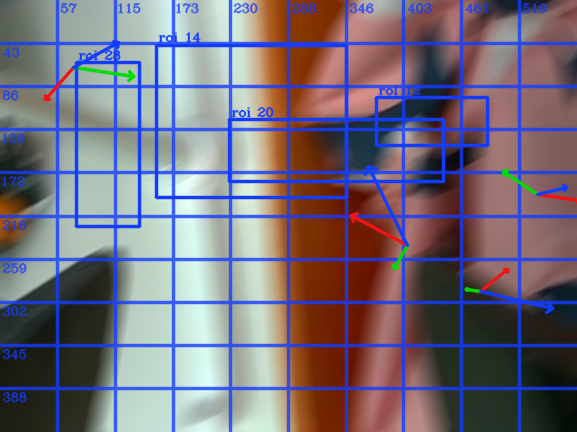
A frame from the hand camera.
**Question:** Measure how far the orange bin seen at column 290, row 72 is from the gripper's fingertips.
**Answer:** 15.3 centimeters

